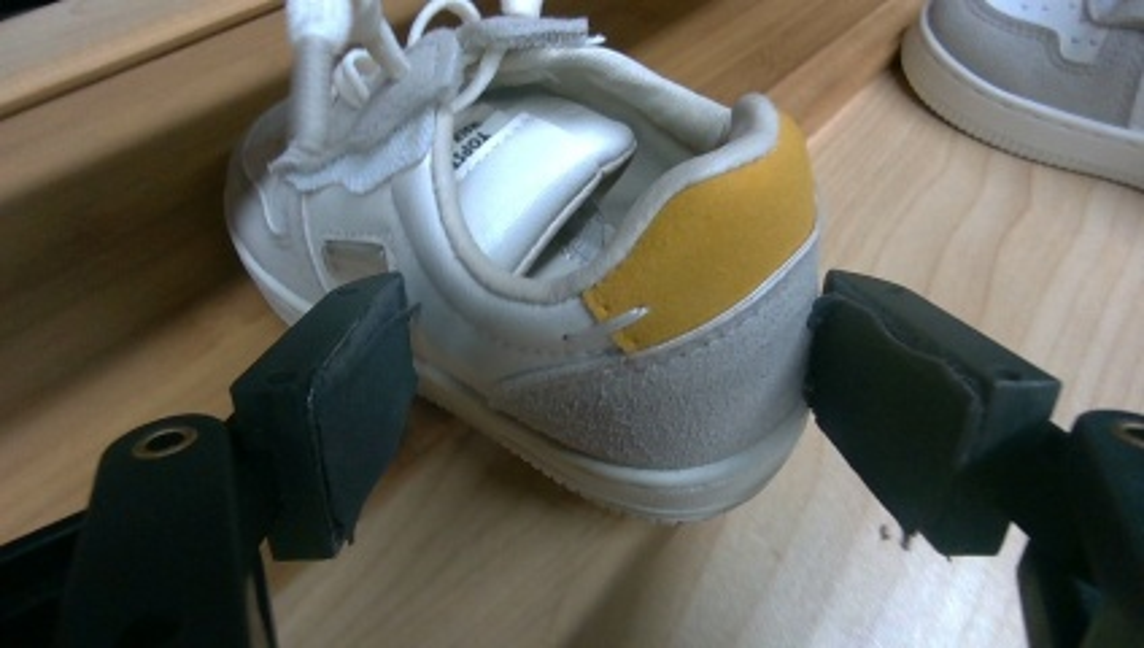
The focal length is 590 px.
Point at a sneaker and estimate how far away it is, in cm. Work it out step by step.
Location: (581, 203)
Endpoints: (464, 418), (618, 55)
Size in pixels = sqrt((618 - 464)^2 + (418 - 55)^2) = 394 px
True size ≈ 7.7 cm
Depth = focal length * true size / size in pixels = 590 * 7.7 / 394 = 11.5 cm
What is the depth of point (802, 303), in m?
0.091
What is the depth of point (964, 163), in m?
0.201
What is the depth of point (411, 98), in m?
0.119
